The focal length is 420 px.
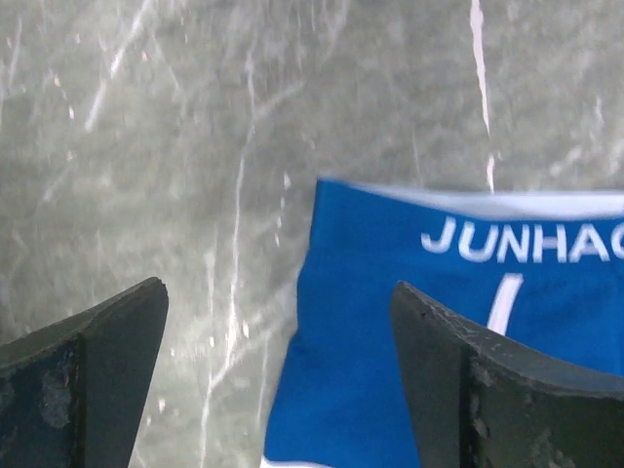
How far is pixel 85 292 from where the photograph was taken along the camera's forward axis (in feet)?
0.718

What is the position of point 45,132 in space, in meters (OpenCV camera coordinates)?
(-0.133, -0.051, 0.202)

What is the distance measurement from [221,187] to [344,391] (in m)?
0.127

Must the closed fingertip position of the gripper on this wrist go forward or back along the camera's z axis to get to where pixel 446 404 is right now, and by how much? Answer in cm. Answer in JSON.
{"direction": "back", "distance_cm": 5.3}

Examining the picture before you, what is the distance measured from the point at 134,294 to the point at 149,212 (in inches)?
3.99

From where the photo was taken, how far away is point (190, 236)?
21.4cm

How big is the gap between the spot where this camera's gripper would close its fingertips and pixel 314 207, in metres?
0.073

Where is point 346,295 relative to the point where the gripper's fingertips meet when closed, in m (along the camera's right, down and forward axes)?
(0.031, 0.014, 0.072)

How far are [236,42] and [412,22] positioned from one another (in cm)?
8.3

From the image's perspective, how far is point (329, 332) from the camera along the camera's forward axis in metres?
0.225

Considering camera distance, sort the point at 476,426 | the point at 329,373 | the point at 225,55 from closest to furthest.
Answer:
the point at 476,426 → the point at 225,55 → the point at 329,373

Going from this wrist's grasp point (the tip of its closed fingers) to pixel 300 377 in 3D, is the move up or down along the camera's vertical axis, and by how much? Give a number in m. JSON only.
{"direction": "down", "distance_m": 0.060}

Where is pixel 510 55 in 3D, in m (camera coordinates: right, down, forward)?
(0.093, -0.084, 0.201)

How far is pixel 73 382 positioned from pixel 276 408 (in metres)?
0.165

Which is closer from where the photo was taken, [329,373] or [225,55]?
[225,55]

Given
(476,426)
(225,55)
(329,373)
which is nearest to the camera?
(476,426)

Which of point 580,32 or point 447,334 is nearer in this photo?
point 447,334

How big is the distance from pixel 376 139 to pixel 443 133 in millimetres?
32

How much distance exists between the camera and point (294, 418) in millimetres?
233

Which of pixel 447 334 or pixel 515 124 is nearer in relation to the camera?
pixel 447 334

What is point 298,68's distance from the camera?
20.0 centimetres

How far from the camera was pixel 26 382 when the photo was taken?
69 millimetres

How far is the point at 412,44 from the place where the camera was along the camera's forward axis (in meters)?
0.199

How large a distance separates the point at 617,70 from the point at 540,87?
0.118ft

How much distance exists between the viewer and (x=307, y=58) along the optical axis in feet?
0.652

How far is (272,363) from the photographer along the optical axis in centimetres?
22.9

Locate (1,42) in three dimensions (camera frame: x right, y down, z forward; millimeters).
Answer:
(-149, -92, 193)
